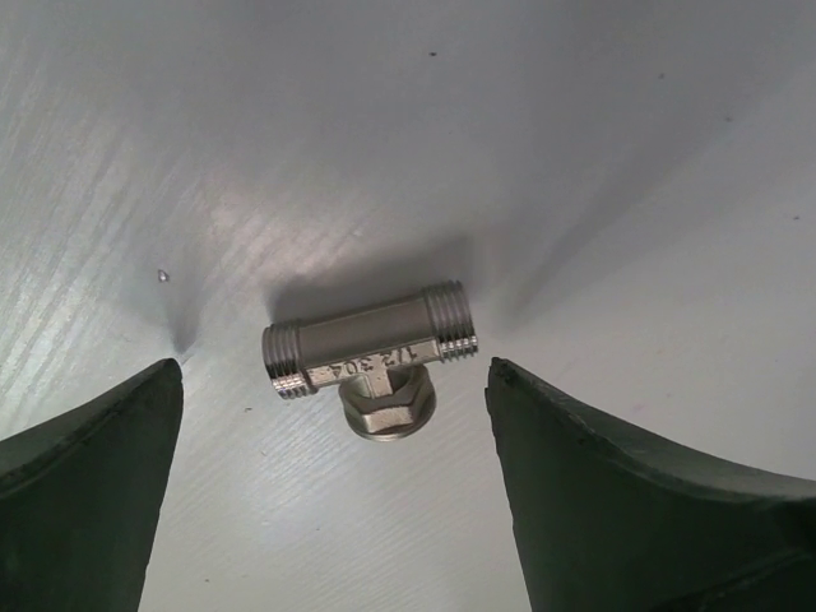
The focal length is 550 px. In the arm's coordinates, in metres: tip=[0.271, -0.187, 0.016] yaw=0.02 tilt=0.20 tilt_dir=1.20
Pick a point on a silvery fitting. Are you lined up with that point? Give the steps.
Silvery fitting: at (371, 355)
Where the gripper would land: (333, 373)
Error right in the image ≈ 0.009 m
Error up in the image ≈ 0.012 m
Image right, in the arm's axes = (cos(yaw), sin(yaw)) = (cos(0.02), sin(0.02)) = (1.000, 0.020)
Image up, in the arm's axes = (-sin(yaw), cos(yaw)) = (-0.020, 1.000)
Move = error right × image right + error up × image up = 0.009 × (1.000, 0.020) + 0.012 × (-0.020, 1.000) = (0.009, 0.012) m
New position = tip + move = (0.271, -0.187) + (0.009, 0.012) = (0.280, -0.175) m
Distance to move = √(0.009² + 0.012²) = 0.015 m
Lined up (within 0.02 m)? 0.015 < 0.02, so yes
